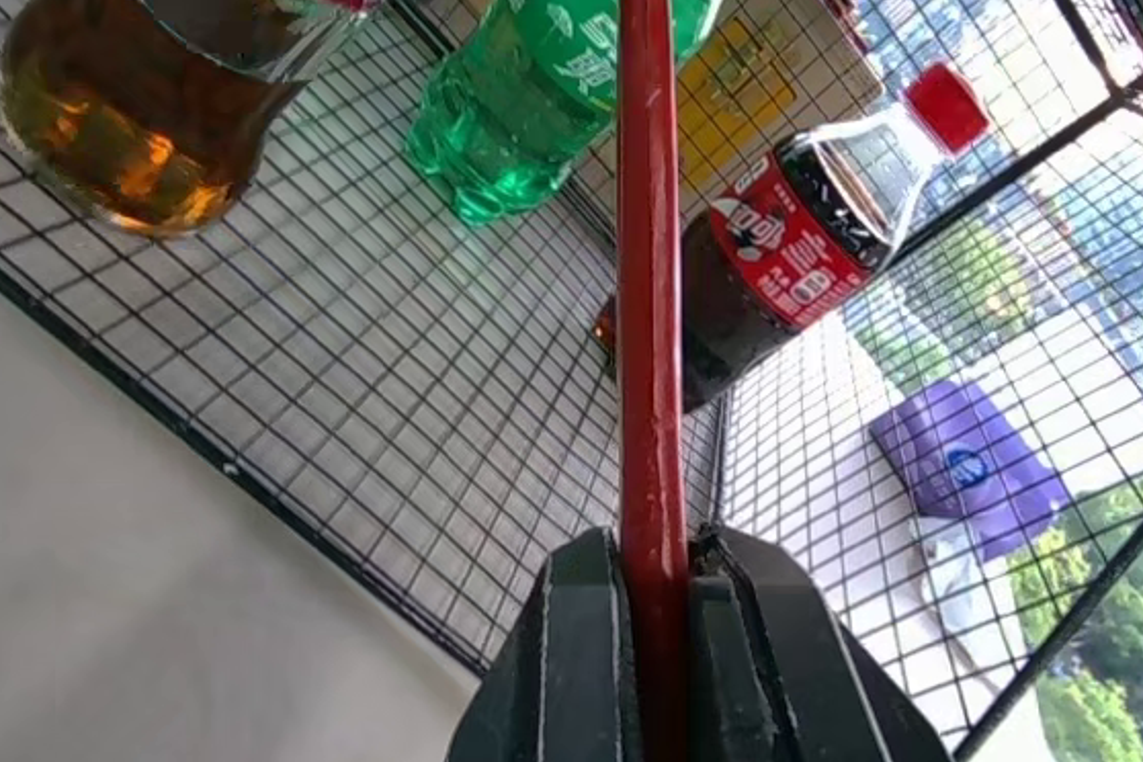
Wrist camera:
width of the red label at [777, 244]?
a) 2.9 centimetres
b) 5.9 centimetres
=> a) 2.9 centimetres
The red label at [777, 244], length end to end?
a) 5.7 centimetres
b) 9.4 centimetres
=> a) 5.7 centimetres
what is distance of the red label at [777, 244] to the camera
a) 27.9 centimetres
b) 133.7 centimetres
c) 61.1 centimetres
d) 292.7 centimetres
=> a) 27.9 centimetres
